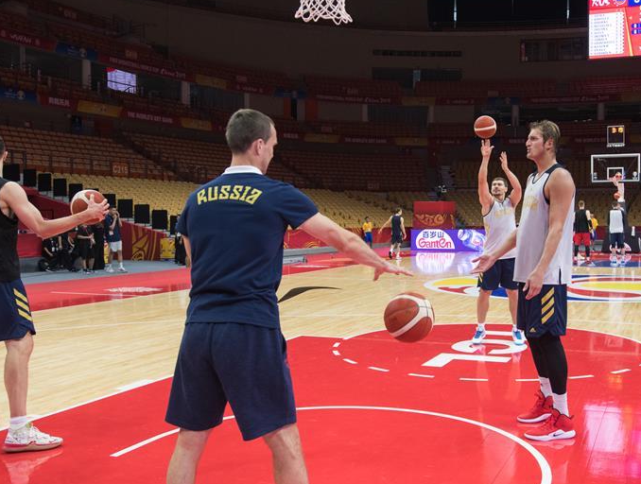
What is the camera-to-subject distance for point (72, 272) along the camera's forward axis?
1740 cm

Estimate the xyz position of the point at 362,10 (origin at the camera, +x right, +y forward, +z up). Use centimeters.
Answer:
(251, 4152, 1379)

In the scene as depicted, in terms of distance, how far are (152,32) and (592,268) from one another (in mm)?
25905

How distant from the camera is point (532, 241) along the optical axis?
477cm

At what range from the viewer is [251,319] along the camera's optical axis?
9.07ft

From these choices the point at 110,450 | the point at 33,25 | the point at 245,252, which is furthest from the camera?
the point at 33,25

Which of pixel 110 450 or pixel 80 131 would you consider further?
pixel 80 131

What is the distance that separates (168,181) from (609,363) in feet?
81.7

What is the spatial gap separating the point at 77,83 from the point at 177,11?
8330mm

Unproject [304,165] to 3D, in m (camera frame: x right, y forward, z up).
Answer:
(-0.88, 38.87, 4.28)

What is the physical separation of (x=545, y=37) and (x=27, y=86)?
1162 inches

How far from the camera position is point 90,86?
3144cm

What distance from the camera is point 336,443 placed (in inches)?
174

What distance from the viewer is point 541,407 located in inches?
188

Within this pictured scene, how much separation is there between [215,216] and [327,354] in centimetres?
470

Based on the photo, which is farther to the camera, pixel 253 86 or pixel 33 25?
pixel 253 86

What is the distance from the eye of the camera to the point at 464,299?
12.0 m

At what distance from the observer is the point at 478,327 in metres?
7.74

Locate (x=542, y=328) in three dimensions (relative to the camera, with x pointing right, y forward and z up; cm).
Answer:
(148, 458, -58)

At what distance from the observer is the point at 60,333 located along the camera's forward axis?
8.70m

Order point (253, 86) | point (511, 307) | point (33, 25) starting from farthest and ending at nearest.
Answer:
point (253, 86), point (33, 25), point (511, 307)

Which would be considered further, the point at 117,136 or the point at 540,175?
the point at 117,136

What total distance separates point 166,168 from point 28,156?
787cm
